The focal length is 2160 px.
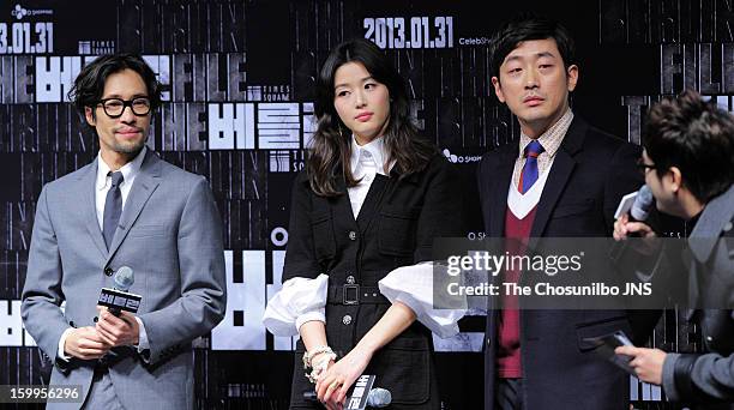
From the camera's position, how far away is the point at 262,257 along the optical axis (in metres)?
9.68

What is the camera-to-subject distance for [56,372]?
7835 mm

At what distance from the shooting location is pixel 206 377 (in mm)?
9745

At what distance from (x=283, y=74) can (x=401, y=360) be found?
2.63m

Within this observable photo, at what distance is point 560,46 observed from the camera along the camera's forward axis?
7.74 m

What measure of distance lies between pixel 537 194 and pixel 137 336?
1.48 metres

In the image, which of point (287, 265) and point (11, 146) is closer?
point (287, 265)

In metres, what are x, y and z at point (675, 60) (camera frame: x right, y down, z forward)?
(1.32, -0.62, 9.22)

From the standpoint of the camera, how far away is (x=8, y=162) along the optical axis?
9.99 m

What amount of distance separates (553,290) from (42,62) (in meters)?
3.52

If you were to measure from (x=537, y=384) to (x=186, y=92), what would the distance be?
3163 millimetres

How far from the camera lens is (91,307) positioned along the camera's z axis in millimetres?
7759

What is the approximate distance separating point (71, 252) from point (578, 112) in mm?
2492

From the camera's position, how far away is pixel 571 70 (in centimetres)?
780

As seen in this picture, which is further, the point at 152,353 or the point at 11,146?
the point at 11,146

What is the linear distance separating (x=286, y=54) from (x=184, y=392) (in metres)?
2.30

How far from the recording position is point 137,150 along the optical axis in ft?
26.7

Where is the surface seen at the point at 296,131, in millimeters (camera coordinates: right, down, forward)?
(-314, -330, 9692)

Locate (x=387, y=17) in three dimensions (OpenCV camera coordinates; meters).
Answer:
(0.09, -0.83, 9.59)

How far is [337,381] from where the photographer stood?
712 centimetres

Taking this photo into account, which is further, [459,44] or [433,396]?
[459,44]
